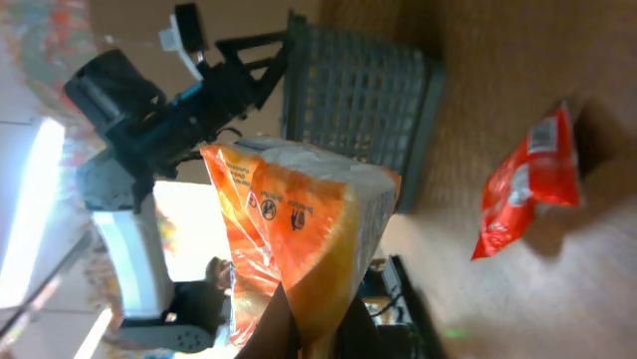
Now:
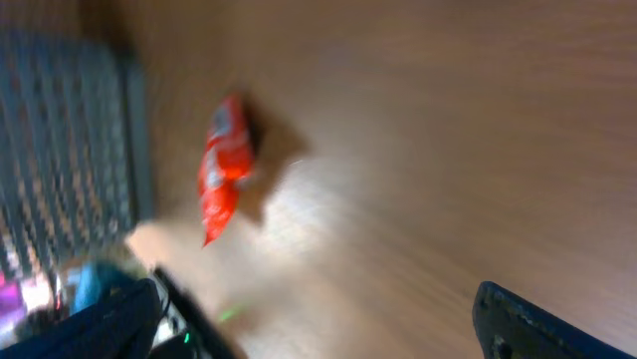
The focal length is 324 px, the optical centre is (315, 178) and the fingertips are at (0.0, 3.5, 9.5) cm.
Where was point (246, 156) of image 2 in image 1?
[571, 181]
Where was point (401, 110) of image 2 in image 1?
out of view
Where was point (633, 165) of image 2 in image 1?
out of view
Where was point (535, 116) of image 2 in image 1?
out of view
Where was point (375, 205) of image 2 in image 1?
out of view
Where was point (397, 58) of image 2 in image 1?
out of view
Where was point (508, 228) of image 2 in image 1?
out of view
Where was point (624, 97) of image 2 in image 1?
out of view
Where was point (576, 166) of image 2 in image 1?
out of view
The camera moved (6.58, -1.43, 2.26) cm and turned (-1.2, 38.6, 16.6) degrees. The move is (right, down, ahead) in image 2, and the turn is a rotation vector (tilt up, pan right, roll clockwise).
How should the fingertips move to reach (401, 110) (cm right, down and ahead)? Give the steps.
Match in image 1: out of view, so can't triangulate
Depth by eye: about 24.3 cm
Right of the camera = (x - centre x) * depth / focal length = (401 - 315) * 24.3 / 324 = 6.5 cm
Down from the camera = (y - centre y) * depth / focal length = (110 - 178) * 24.3 / 324 = -5.1 cm
Offset = (right, down, depth) - fingertips = (6.5, -5.1, 24.3) - (0.0, 3.5, 9.5) = (6.5, -8.6, 14.8) cm
Would the fingertips close on that exact spot? no
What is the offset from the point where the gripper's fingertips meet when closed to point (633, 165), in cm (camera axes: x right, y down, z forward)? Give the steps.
Match in image 1: out of view, so can't triangulate
Depth by eye: about 16.2 cm
Right of the camera: about 16.1 cm
Down from the camera: about -0.7 cm
Offset = (right, down, depth) - fingertips = (16.1, -0.7, 16.2) - (0.0, 3.5, 9.5) = (16.1, -4.2, 6.7) cm
Would the fingertips close on that exact spot? no
